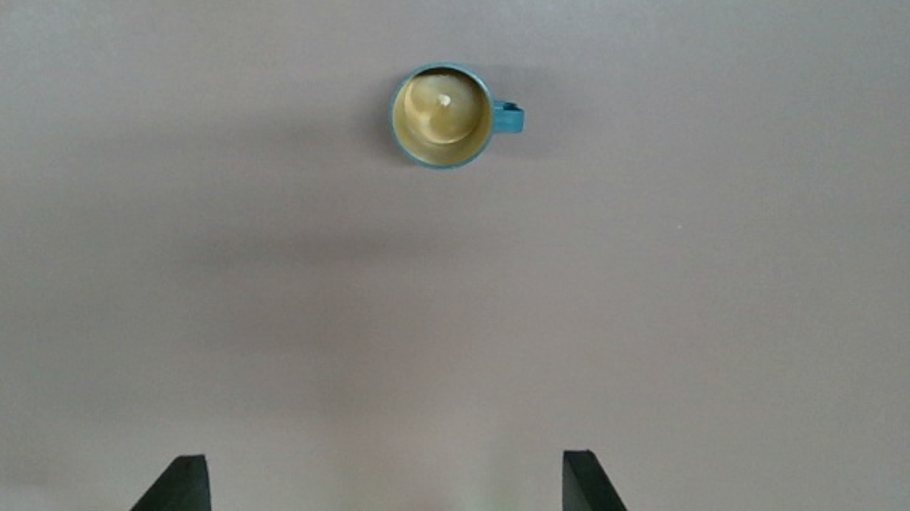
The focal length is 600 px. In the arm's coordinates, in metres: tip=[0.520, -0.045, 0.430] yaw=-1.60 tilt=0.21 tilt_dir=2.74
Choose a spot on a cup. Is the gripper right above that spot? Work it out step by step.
Cup: at (448, 117)
Going straight down, the gripper lands at: (443, 170)
Offset right in the image: about 0.005 m
Offset up in the image: about 0.050 m
Image right, in the arm's axes = (cos(yaw), sin(yaw)) = (cos(-1.60), sin(-1.60)) = (-0.029, -1.000)
Image up, in the arm's axes = (-sin(yaw), cos(yaw)) = (1.000, -0.029)
Move = offset right * image right + offset up * image up = 0.005 * (-0.029, -1.000) + 0.050 * (1.000, -0.029) = (0.050, -0.006) m
Target = tip + move = (0.520, -0.045) + (0.050, -0.006) = (0.570, -0.051) m
Distance to move = sqrt(0.050^2 + (-0.006)^2) = 0.050 m
Lined up (within 0.02 m)? 0.050 >= 0.02, so no
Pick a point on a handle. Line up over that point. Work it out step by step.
Handle: at (510, 117)
Going straight down, the gripper lands at: (443, 170)
Offset right in the image: about 0.055 m
Offset up in the image: about 0.058 m
Image right, in the arm's axes = (cos(yaw), sin(yaw)) = (cos(-1.60), sin(-1.60)) = (-0.029, -1.000)
Image up, in the arm's axes = (-sin(yaw), cos(yaw)) = (1.000, -0.029)
Move = offset right * image right + offset up * image up = 0.055 * (-0.029, -1.000) + 0.058 * (1.000, -0.029) = (0.056, -0.057) m
Target = tip + move = (0.520, -0.045) + (0.056, -0.057) = (0.576, -0.102) m
Distance to move = sqrt(0.056^2 + (-0.057)^2) = 0.080 m
Already lined up (within 0.02 m)? 0.080 >= 0.02, so no
